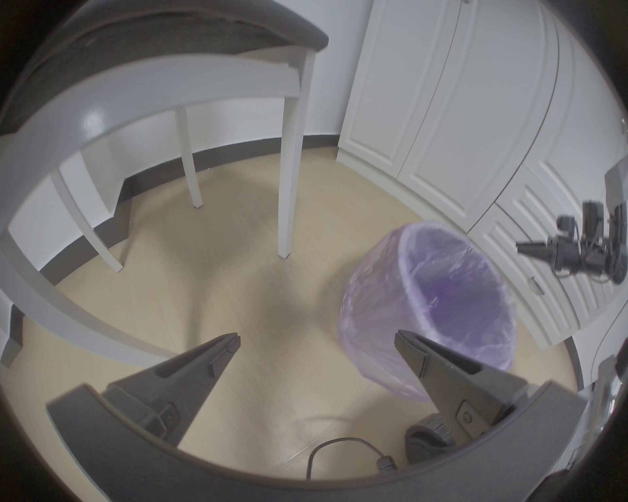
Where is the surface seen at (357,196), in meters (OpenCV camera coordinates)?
(0.196, -0.246, 0.708)

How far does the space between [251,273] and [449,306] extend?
44.4 centimetres

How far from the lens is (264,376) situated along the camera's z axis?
0.871 feet

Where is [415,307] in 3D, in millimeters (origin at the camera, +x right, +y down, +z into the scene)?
(94, 51, 138)

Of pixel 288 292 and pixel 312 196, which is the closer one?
pixel 288 292

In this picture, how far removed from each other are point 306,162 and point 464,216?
795mm

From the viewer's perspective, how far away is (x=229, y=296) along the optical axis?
350 mm

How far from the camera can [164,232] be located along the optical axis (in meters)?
0.42

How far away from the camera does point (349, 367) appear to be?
29.9cm

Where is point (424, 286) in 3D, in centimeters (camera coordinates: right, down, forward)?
(23.5, 7.2, 31.5)

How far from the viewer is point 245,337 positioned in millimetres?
305

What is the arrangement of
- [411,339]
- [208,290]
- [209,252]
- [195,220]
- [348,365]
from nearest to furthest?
1. [411,339]
2. [348,365]
3. [208,290]
4. [209,252]
5. [195,220]

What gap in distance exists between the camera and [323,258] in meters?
0.47

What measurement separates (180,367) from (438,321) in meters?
0.41

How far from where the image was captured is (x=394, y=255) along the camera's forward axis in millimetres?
180

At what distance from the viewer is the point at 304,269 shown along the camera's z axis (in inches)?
17.03

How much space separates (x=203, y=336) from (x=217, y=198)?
471 millimetres

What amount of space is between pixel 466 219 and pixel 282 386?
0.83 metres

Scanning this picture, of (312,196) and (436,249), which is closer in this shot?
(436,249)

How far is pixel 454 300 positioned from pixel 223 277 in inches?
19.79

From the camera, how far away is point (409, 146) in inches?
23.26

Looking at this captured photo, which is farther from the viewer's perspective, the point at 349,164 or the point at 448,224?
the point at 349,164

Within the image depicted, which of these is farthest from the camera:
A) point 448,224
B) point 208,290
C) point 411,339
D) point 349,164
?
point 349,164
